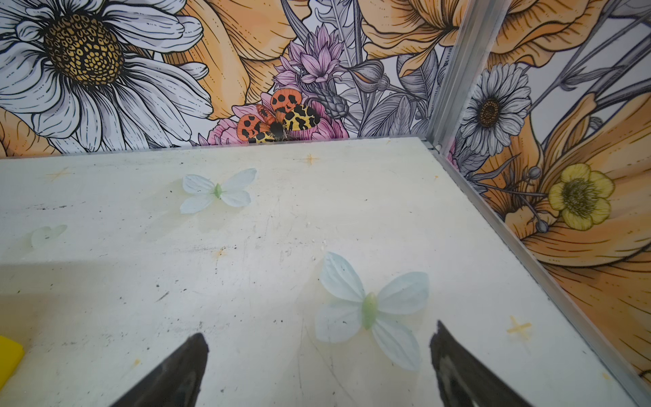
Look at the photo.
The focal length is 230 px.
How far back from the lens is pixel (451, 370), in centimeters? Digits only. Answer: 7.8
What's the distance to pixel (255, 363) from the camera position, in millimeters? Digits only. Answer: 171
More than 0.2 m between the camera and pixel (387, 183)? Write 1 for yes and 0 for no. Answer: 1
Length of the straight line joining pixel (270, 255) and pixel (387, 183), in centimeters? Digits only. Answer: 17.9
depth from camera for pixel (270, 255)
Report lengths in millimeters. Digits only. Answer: 235
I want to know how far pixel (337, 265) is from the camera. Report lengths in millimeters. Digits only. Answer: 226
